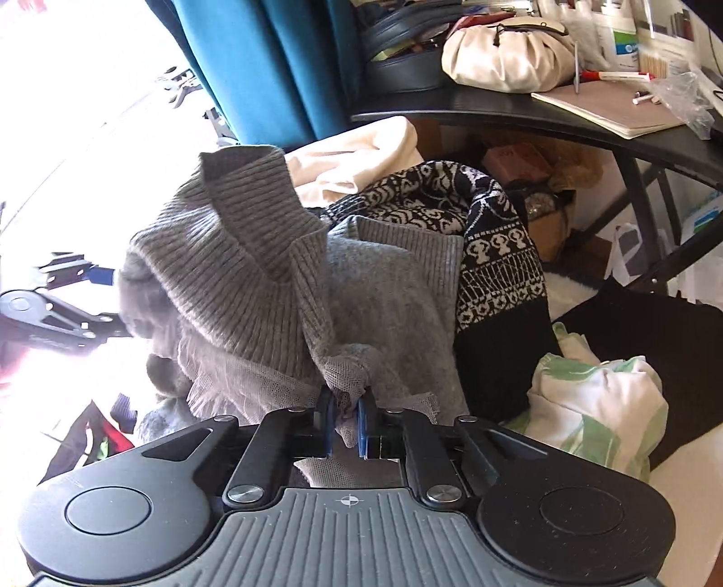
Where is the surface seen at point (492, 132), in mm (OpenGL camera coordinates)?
(377, 474, -718)

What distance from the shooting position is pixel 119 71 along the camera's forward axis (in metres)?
1.138

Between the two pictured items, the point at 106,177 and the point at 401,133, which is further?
the point at 106,177

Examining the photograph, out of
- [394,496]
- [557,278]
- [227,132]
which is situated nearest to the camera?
[394,496]

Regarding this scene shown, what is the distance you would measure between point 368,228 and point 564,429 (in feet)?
0.660

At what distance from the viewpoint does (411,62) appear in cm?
44.5

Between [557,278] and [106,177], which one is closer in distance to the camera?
[557,278]

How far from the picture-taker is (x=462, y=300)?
243 mm

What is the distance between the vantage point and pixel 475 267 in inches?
9.81

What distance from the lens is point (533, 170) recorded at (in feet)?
2.233

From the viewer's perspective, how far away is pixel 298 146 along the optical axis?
0.576m

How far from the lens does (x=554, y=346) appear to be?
0.245m

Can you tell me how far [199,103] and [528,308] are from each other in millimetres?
1905

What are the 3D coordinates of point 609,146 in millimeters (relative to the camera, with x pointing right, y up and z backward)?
(302, 195, -261)

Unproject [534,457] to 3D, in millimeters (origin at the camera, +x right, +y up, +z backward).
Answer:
(45, -33, -66)

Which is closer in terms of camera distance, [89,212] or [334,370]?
[334,370]

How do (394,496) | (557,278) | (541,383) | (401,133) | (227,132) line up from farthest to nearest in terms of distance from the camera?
(227,132)
(557,278)
(401,133)
(541,383)
(394,496)

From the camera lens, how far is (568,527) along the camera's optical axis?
41 mm

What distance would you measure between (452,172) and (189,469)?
0.302m

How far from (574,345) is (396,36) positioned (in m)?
0.531

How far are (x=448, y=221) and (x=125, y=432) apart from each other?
614 mm

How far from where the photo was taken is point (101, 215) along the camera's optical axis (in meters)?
1.390

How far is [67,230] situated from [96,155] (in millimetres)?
415
